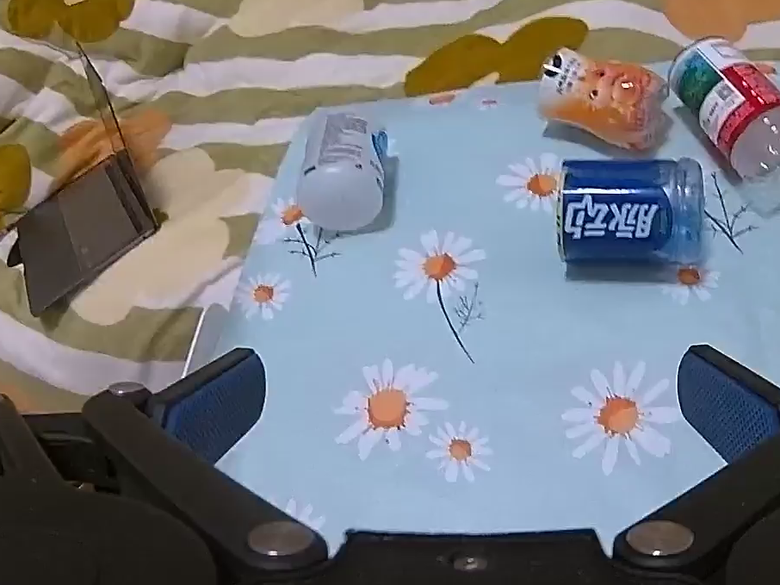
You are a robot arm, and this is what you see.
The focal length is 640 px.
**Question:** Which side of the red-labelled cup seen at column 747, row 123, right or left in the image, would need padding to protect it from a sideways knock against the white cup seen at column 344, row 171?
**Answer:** Left.

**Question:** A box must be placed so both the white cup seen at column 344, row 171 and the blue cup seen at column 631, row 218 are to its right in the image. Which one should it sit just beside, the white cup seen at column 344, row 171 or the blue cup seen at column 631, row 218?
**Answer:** The white cup.

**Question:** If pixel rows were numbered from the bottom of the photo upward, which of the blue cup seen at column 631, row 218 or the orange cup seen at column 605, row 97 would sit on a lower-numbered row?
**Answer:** The blue cup.

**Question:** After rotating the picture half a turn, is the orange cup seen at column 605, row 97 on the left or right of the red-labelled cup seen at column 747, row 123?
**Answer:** Right.

